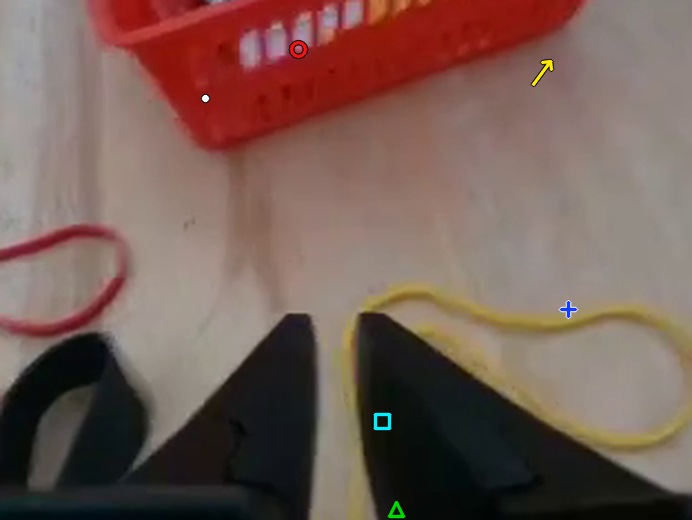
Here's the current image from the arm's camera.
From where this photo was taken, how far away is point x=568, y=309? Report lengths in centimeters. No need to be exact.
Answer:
~18 centimeters
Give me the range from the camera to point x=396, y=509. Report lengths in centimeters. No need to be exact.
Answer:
~9 centimeters
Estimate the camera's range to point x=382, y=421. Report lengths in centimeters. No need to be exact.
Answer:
~9 centimeters
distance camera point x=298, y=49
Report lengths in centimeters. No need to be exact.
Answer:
~18 centimeters
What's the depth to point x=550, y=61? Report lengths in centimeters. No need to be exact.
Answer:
~22 centimeters
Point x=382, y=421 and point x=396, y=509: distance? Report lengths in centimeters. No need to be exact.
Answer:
~1 centimeter
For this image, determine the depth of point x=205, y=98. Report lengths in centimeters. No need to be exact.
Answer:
~19 centimeters
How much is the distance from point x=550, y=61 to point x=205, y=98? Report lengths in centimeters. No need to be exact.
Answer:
~11 centimeters
